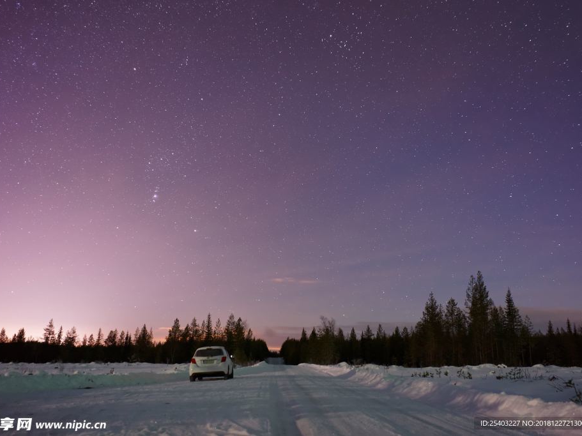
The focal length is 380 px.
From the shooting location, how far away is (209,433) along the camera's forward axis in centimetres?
594

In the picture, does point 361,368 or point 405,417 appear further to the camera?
point 361,368

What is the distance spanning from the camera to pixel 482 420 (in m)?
7.54

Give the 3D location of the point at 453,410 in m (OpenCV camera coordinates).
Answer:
(3.92, 4.69, 8.96)

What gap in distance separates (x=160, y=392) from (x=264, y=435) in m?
8.16

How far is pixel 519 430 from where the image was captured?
6673 mm

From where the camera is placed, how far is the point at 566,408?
7.68m

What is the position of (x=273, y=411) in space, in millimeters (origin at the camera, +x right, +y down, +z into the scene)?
(-376, 4320, 8306)

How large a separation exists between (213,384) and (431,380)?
9.02 m

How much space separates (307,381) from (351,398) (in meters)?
8.28

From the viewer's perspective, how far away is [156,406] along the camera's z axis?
902cm

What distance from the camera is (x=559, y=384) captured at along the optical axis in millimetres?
11001

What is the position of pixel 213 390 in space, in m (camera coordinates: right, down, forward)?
(-2.75, 6.16, 13.32)

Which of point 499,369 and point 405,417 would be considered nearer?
point 405,417

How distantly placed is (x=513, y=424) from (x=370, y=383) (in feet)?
36.0

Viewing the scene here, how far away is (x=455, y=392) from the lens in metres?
11.4

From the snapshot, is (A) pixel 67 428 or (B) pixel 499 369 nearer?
(A) pixel 67 428

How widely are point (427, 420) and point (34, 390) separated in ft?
43.2

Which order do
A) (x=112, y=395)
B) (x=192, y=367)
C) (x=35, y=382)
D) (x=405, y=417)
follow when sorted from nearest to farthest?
(x=405, y=417) < (x=112, y=395) < (x=35, y=382) < (x=192, y=367)

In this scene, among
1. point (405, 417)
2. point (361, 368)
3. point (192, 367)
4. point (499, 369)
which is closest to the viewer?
point (405, 417)

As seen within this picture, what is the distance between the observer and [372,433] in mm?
6079

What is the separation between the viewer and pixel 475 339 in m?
78.9

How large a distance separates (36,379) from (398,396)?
1353 cm
